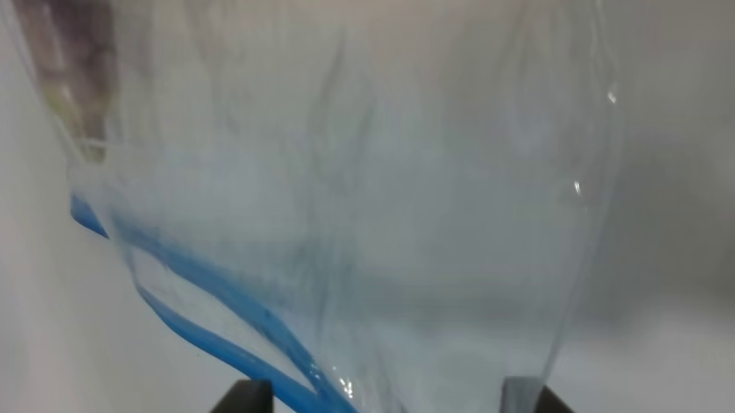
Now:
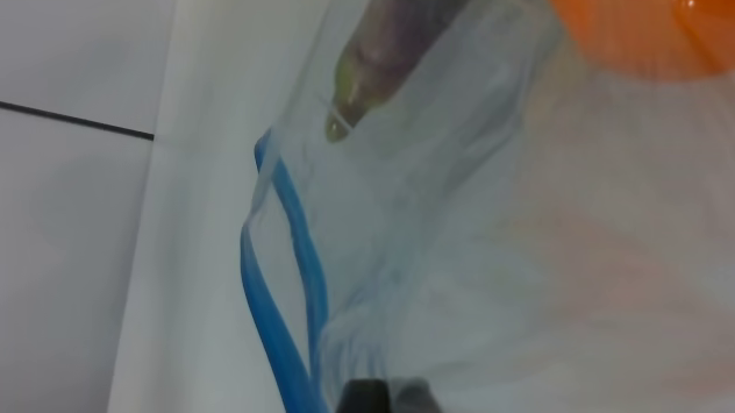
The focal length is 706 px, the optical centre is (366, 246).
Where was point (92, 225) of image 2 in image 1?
out of view
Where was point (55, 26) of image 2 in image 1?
out of view
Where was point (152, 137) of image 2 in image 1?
out of view
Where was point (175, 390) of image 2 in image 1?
out of view
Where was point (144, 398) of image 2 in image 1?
out of view
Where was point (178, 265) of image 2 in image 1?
out of view
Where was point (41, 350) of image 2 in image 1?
out of view
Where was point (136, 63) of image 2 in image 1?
out of view
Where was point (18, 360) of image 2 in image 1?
out of view
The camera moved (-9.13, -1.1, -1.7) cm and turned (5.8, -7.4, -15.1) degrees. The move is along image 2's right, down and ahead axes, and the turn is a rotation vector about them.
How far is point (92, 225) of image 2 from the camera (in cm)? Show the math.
Match in image 1: out of view, so can't triangulate
Depth ≈ 76.7 cm
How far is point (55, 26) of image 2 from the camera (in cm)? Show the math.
Match in image 1: out of view, so can't triangulate
Depth ≈ 70.9 cm
